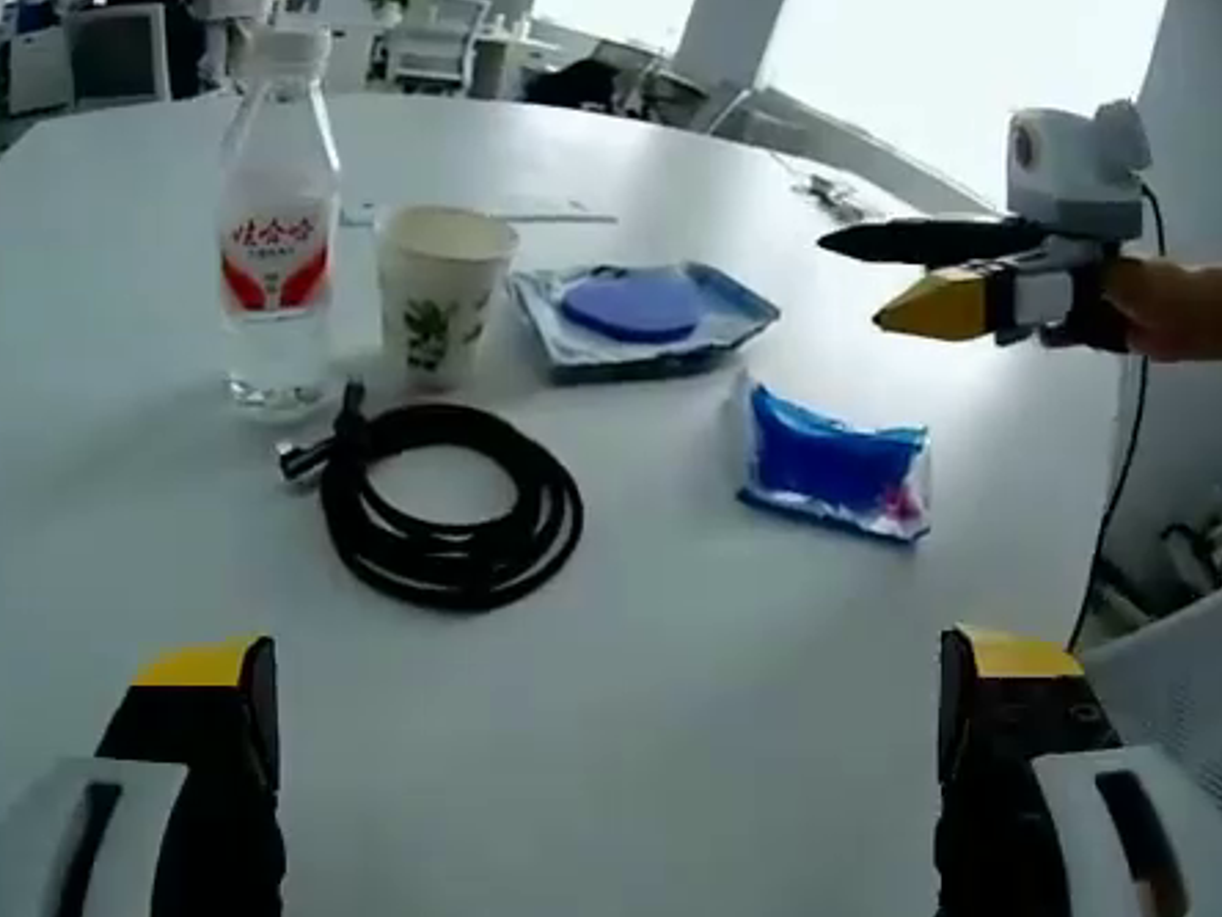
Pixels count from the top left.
Moving at the same steady speed straight from the camera, which could the gripper reach first, the blue disc seen at <648, 307> or the white paper cup seen at <452, 282>?

the white paper cup

In image coordinates where y increases downward, which object has the smaller y value: the blue tissue pack seen at <824, 472> or the blue disc seen at <648, 307>?

the blue disc

Turn this picture through a half turn: is the blue tissue pack seen at <824, 472> then on the right or left of it?

left

Which side of the blue disc seen at <648, 307>, left or right as the camera sees it, would you poke so that it slides farther from the white paper cup seen at <452, 282>?

left

Drawing a vertical divider line midway between the blue tissue pack seen at <824, 472> and the white paper cup seen at <452, 282>, which side of it is the white paper cup seen at <452, 282> on, right or left?

left

Suppose a depth-based mist overlay is applied to the picture. Which of the blue disc seen at <648, 307> or the white paper cup seen at <452, 282> would be hidden more by the mist?

the blue disc

